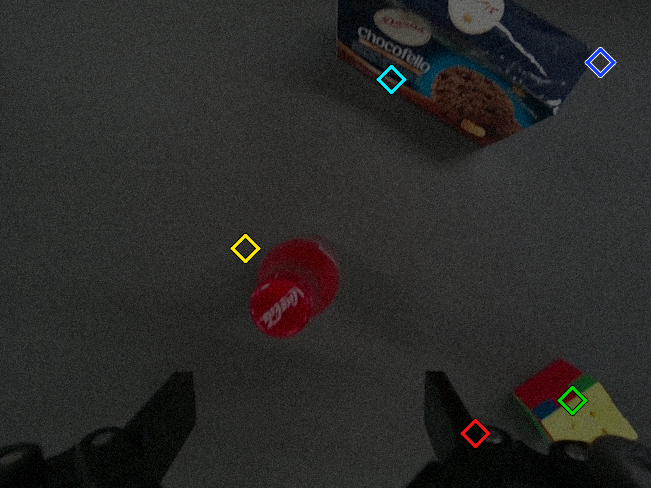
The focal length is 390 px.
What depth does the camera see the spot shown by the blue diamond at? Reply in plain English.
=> Looking through the camera, the spot shown by the blue diamond is about 344 millimeters away.
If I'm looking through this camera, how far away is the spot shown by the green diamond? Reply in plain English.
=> The spot shown by the green diamond is at a depth of 311 millimeters.
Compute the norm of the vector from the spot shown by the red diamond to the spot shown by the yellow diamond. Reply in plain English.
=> Straight-line distance, the spot shown by the red diamond to the spot shown by the yellow diamond: 289 millimeters.
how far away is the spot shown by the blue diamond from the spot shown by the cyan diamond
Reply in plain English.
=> Between the spot shown by the cyan diamond and the spot shown by the blue diamond, the distance is 192 millimeters.
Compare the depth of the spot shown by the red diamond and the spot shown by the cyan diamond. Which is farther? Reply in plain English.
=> From the camera's viewpoint, the farther of the spot shown by the red diamond and the spot shown by the cyan diamond is the spot shown by the cyan diamond.
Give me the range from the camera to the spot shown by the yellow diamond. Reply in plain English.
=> The z-distance from the camera to the spot shown by the yellow diamond is 359 millimeters.
